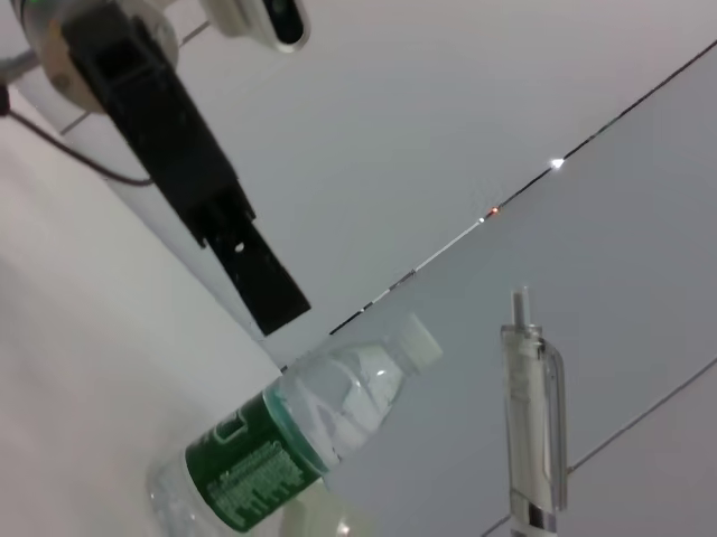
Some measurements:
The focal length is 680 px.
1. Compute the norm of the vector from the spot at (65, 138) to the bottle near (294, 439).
53.4 centimeters
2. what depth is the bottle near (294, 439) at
36.2 centimeters
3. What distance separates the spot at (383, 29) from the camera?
79.1 centimeters
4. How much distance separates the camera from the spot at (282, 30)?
33.4 centimeters
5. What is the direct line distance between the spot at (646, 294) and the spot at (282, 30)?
48.6 centimeters
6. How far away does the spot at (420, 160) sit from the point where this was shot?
86.6 centimeters
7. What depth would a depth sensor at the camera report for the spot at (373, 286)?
92.0 centimeters
